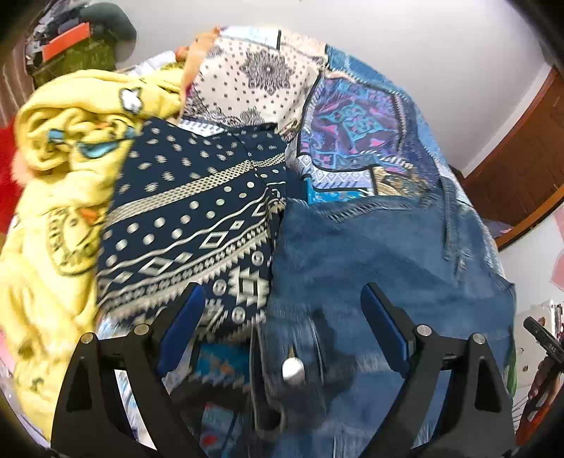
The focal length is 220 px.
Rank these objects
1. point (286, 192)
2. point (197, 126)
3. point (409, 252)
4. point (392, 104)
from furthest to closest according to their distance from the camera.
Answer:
point (392, 104), point (197, 126), point (286, 192), point (409, 252)

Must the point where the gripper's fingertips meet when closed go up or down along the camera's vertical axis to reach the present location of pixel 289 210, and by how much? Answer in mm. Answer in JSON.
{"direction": "up", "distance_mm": 51}

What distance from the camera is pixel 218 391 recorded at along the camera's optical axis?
0.156 m

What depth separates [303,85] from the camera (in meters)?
0.371

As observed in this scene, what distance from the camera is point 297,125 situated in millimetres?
361

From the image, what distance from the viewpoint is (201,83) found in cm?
28.2

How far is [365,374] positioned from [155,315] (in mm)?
186

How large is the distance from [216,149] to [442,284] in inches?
13.47

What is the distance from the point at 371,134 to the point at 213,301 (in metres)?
0.380

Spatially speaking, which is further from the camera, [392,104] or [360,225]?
[392,104]

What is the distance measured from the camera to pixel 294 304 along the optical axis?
0.168 m

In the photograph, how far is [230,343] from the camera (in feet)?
0.579

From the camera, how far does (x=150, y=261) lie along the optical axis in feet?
0.542

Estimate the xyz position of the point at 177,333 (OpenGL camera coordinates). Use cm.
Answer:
(-4.2, -4.3, -7.2)

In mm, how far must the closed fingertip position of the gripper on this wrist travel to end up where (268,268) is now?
78

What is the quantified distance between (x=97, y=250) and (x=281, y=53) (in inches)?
18.32

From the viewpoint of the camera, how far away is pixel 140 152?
0.198 metres

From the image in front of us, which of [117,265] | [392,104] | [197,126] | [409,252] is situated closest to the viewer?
[117,265]

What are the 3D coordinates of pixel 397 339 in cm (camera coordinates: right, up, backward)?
(4.4, -4.2, -6.6)

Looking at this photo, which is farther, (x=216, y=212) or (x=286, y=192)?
(x=286, y=192)

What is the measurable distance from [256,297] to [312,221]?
8.8cm

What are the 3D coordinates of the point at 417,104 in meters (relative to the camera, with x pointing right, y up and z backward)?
(0.933, 0.853, -1.075)

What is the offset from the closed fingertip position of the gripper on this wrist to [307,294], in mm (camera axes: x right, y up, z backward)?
(22, -20, -43)

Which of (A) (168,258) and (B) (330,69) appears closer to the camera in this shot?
(A) (168,258)

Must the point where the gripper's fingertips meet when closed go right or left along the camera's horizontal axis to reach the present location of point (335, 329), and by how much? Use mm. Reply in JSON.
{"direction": "right", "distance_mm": 45}

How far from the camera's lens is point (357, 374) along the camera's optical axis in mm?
143

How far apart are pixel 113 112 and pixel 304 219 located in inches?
10.55
